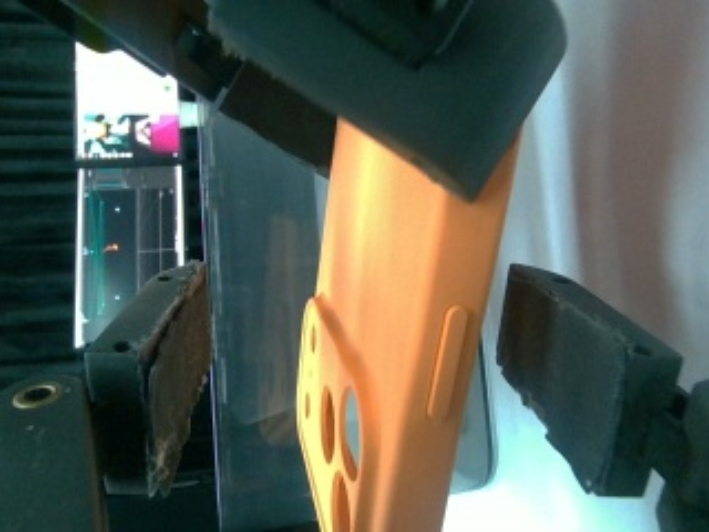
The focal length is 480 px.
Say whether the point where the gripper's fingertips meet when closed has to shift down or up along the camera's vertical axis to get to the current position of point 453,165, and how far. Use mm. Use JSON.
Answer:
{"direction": "up", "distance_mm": 20}

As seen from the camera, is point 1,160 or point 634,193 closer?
point 634,193

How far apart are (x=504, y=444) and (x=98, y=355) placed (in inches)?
5.99

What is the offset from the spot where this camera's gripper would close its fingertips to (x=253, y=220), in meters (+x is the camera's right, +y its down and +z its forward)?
(-0.034, -0.023, 0.046)

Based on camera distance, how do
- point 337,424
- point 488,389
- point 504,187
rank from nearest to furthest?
1. point 504,187
2. point 337,424
3. point 488,389

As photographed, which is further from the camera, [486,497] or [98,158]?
[98,158]

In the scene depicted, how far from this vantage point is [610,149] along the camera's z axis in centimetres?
12.5

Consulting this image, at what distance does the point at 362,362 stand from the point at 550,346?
0.03 m

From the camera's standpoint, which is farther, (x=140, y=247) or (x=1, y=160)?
(x=1, y=160)

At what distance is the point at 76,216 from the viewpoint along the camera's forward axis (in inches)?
57.11

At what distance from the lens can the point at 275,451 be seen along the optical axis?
15.5 cm

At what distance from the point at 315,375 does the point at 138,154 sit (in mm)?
1598

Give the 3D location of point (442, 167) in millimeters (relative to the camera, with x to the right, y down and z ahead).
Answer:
(10, -12, 60)

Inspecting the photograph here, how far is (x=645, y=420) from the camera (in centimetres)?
7.0

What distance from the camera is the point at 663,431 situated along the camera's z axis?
6.8cm

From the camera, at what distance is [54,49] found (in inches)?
71.23

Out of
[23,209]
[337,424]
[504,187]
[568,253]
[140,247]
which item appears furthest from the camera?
[23,209]

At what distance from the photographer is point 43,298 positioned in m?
1.70

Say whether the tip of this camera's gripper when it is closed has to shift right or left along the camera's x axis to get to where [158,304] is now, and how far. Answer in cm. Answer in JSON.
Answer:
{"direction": "left", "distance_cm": 3.4}

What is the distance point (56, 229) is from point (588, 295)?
2.03 m

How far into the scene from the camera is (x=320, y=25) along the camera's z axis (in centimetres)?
5.0

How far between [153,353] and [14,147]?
216.3 cm

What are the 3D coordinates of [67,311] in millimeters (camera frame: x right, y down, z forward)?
(-1073, 170, 1709)

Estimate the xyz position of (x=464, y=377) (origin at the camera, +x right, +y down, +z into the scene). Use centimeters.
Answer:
(1.6, 1.7, 7.5)

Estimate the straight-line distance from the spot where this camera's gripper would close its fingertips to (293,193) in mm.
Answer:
64

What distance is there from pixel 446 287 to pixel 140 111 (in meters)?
1.68

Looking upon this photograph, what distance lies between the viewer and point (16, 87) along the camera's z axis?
5.812 ft
